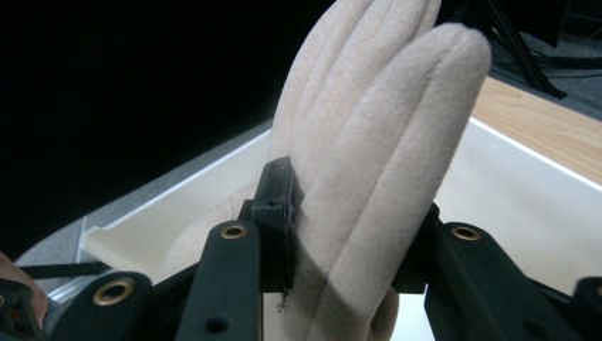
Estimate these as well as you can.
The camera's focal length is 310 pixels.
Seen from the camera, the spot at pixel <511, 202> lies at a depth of 20.4 centimeters.
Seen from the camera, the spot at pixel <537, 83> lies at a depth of 112.2 centimeters.
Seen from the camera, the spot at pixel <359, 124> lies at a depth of 6.9 centimeters.
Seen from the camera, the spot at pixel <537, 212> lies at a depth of 18.8 centimeters.
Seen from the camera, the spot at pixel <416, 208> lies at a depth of 6.8 centimeters.
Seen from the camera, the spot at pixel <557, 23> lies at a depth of 105.0 centimeters.
